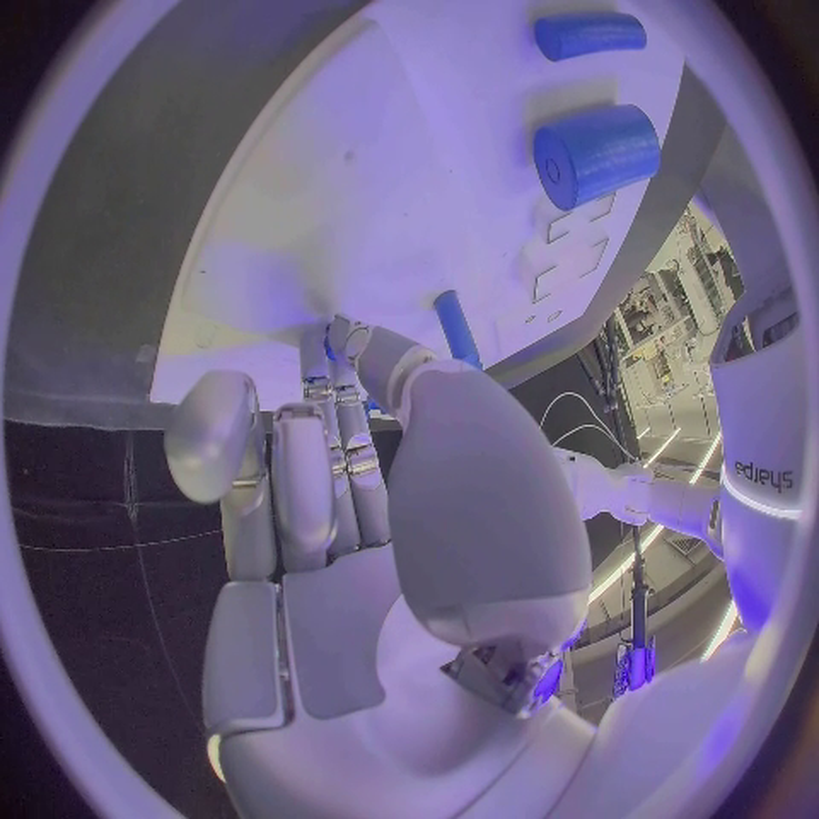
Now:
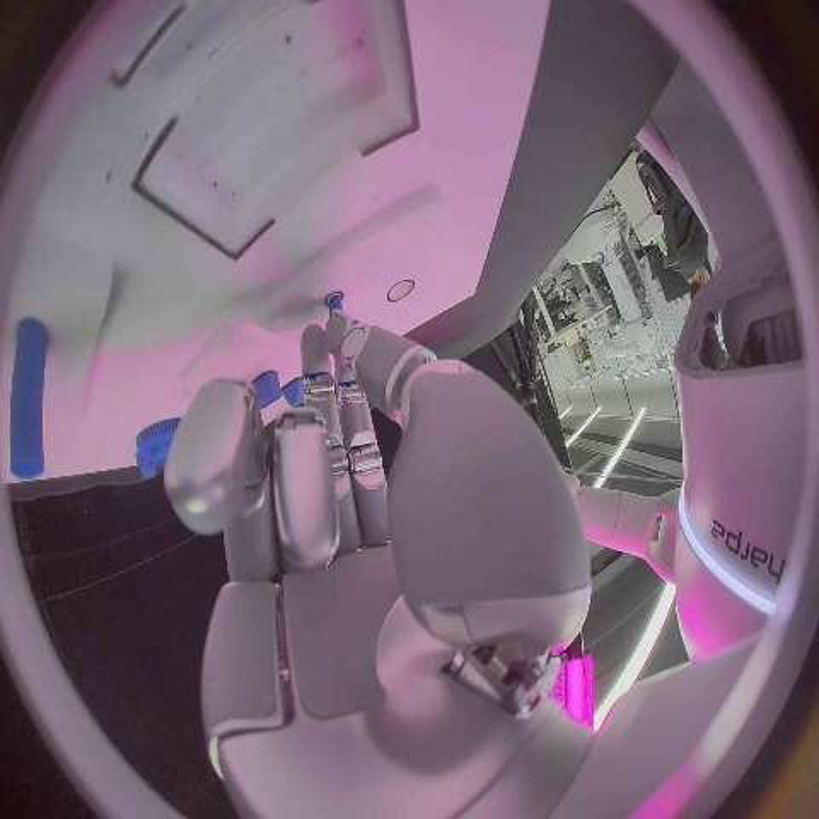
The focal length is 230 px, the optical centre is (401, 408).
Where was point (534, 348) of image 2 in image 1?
[616, 359]
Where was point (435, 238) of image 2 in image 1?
[573, 291]
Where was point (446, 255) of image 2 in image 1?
[574, 298]
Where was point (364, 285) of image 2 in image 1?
[539, 314]
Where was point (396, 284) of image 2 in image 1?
[550, 314]
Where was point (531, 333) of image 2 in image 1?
[613, 346]
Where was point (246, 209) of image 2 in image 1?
[544, 289]
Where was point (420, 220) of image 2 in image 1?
[570, 285]
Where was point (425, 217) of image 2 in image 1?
[573, 284]
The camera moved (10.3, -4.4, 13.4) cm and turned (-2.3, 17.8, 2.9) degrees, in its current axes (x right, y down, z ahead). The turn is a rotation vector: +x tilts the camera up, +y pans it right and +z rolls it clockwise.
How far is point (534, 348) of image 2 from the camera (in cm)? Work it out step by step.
In image 1: (616, 359)
Lens distortion: too large to triangulate
Estimated depth ~ 58.5 cm
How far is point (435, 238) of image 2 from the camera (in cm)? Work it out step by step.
In image 1: (573, 291)
Lens distortion: too large to triangulate
Estimated depth ~ 12.8 cm
